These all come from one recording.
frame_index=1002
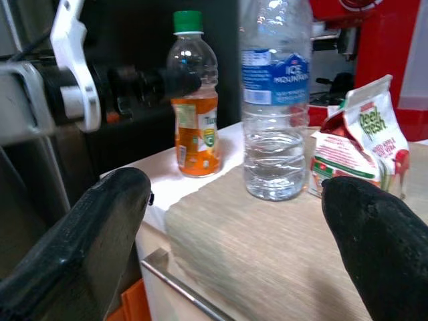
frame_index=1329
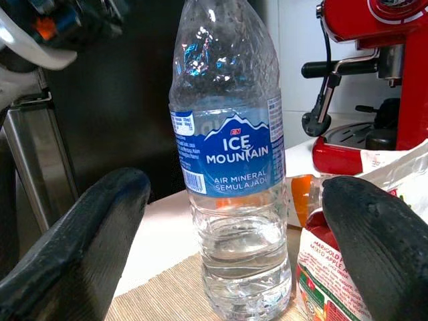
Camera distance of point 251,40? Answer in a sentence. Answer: It's roughly 127 mm from the lens.
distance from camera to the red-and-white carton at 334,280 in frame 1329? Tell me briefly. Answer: Close to 136 mm.
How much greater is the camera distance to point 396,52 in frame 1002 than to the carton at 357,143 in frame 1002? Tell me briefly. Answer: by 157 mm
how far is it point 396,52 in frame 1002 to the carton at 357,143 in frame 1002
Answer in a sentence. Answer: That's roughly 251 mm.
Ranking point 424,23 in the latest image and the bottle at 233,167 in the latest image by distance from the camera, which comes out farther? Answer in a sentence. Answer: Point 424,23 in the latest image is the more distant one.
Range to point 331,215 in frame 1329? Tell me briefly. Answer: Maybe 92 mm.
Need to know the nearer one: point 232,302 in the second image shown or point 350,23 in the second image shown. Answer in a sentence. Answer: Point 232,302 in the second image shown is closest.
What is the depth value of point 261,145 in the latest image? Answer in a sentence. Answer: Its depth is about 133 mm.
